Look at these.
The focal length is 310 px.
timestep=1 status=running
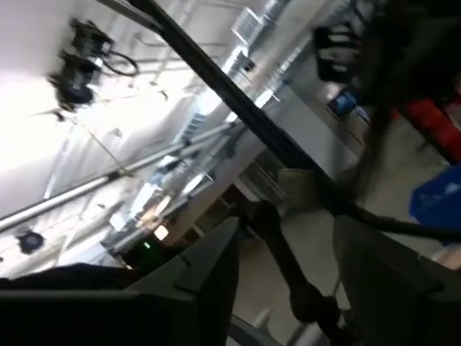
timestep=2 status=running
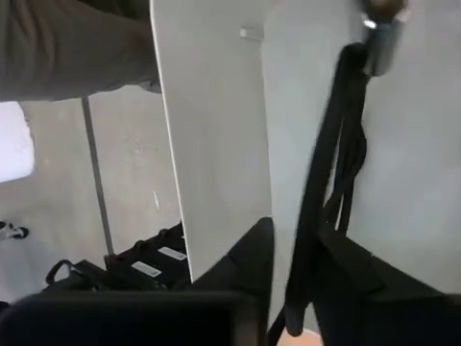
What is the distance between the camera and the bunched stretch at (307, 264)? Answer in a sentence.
Seen from the camera, the bunched stretch at (307, 264) lies at a depth of 0.09 meters.
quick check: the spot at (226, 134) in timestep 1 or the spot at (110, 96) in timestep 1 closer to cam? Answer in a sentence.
The spot at (226, 134) in timestep 1 and the spot at (110, 96) in timestep 1 differ in depth, and the closer of them is the spot at (110, 96) in timestep 1.
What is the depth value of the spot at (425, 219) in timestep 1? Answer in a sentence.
The camera's distance to the spot at (425, 219) in timestep 1 comes out to 1.98 meters.
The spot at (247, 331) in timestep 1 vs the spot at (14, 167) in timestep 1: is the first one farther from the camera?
Nope.
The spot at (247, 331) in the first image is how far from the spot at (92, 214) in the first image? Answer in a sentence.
Between the spot at (92, 214) in the first image and the spot at (247, 331) in the first image, the distance is 3.97 meters.
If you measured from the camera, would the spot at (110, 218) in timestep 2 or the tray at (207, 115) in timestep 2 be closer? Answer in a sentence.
Of the tray at (207, 115) in timestep 2 and the spot at (110, 218) in timestep 2, the one nearer the lens is the tray at (207, 115) in timestep 2.
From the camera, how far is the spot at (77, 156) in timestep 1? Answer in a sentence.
Looking through the camera, the spot at (77, 156) in timestep 1 is about 3.58 meters away.
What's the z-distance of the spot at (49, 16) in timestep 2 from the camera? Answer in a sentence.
The camera sees the spot at (49, 16) in timestep 2 at a depth of 0.55 meters.
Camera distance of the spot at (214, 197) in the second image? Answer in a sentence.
The camera is separated from the spot at (214, 197) in the second image by 0.18 meters.
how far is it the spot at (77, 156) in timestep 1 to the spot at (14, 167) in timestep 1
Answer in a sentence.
The spot at (77, 156) in timestep 1 and the spot at (14, 167) in timestep 1 sit about 0.63 meters from each other.
